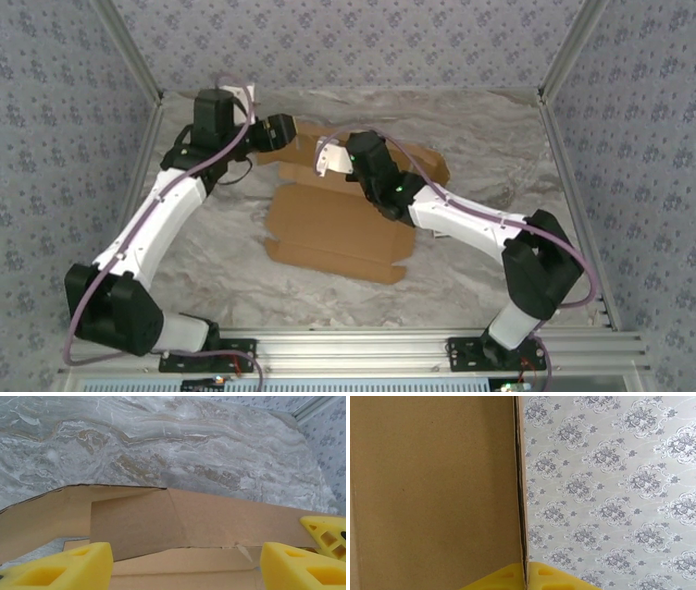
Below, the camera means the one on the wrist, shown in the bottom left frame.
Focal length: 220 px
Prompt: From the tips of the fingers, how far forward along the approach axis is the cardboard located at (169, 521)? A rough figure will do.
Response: 4 cm along the approach axis.

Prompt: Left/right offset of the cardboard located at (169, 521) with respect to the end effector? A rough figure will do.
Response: Just about 1 cm left.

